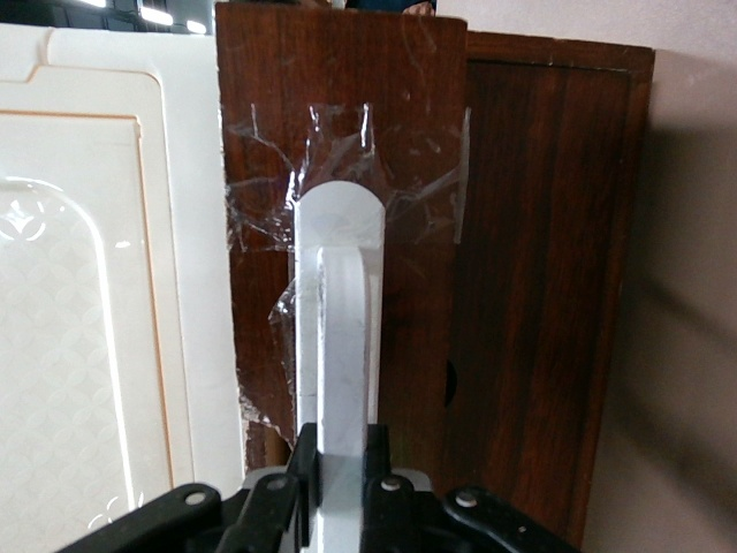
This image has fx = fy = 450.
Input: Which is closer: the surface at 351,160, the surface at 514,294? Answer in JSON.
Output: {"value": "surface at 351,160"}
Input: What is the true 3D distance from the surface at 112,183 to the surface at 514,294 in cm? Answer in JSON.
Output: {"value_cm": 20.3}
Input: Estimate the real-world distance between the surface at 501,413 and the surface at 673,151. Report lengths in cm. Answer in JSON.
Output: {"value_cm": 15.1}
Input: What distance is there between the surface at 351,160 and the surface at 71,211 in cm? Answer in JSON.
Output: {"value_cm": 15.3}
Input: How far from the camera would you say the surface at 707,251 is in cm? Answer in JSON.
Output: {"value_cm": 19.1}
